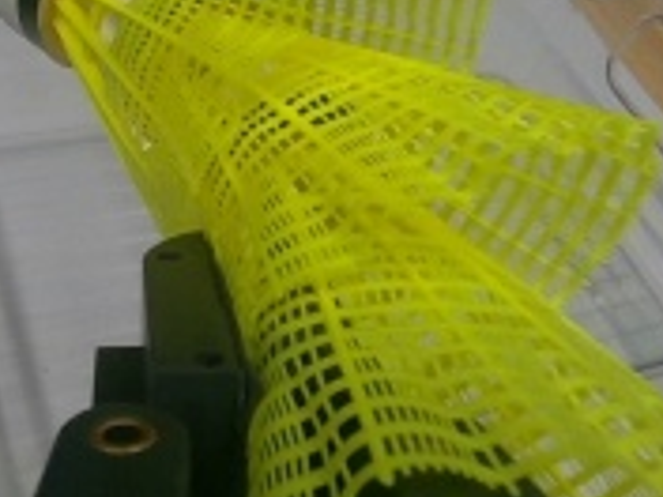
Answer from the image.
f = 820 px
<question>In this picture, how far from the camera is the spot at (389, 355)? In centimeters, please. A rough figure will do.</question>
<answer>Somewhere near 8 cm.</answer>
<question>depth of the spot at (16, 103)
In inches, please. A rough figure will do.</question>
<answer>Approximately 11 in.</answer>
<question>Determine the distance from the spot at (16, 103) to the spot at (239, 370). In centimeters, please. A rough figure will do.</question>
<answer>About 23 cm apart.</answer>
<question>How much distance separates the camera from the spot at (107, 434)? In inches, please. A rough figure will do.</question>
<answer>About 3 in from the camera.</answer>
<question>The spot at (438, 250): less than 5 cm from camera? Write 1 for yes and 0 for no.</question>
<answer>0</answer>
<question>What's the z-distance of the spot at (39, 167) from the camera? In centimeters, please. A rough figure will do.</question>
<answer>Maybe 27 cm.</answer>
